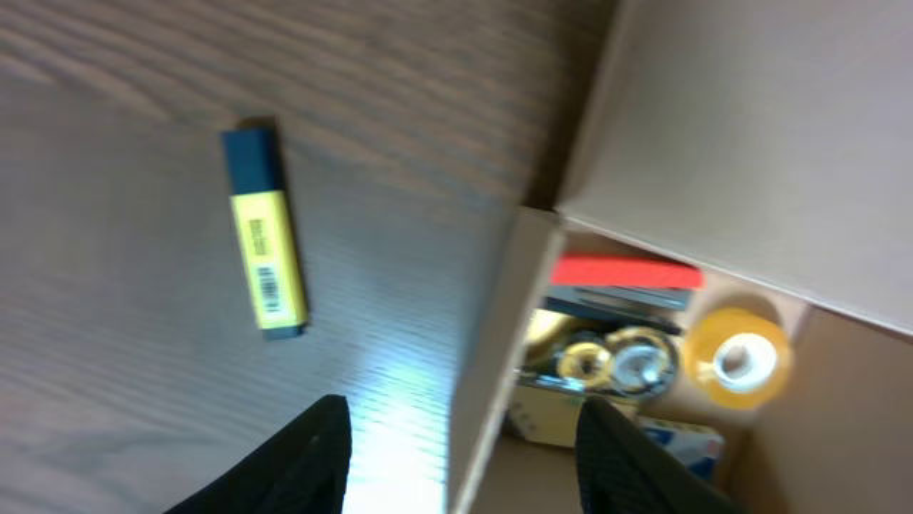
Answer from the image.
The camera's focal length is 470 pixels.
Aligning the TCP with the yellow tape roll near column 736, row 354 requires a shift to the right.
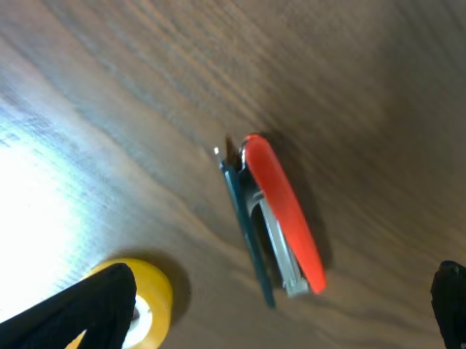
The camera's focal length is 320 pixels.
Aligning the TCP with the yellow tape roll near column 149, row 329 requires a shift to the left.
